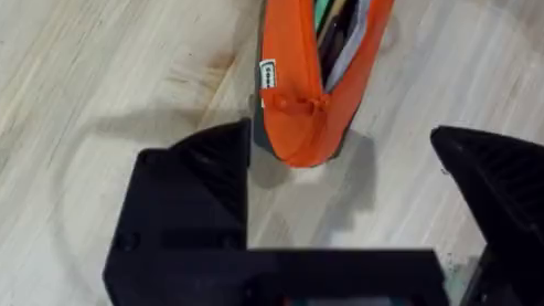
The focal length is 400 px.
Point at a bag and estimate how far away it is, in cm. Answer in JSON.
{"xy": [315, 66], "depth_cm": 27.2}
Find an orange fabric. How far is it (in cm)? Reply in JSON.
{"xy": [307, 114], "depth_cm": 28.1}
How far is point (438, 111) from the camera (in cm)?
38.1
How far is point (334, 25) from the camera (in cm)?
33.4
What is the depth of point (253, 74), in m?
0.363
